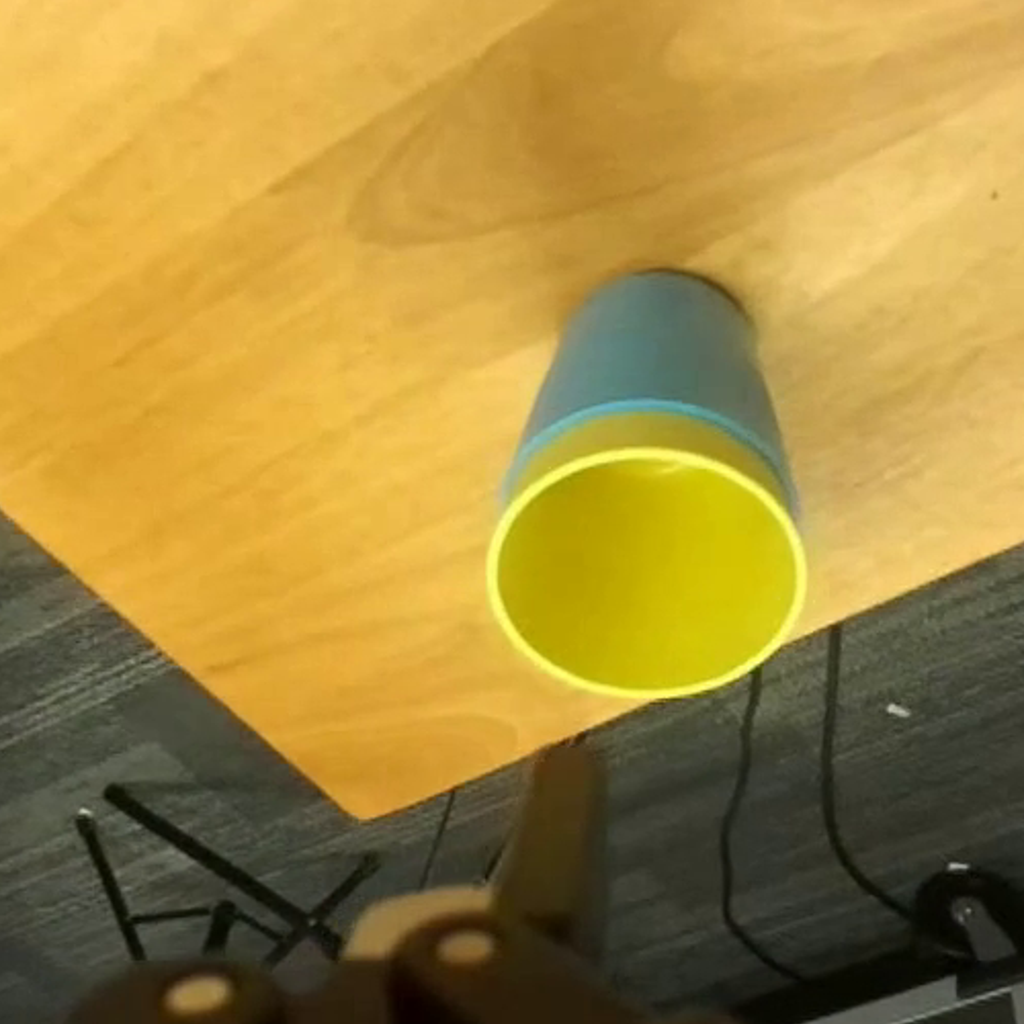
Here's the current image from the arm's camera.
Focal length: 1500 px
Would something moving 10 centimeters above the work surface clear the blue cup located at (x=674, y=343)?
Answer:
Yep.
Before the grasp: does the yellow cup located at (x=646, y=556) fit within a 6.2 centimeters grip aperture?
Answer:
Nope.
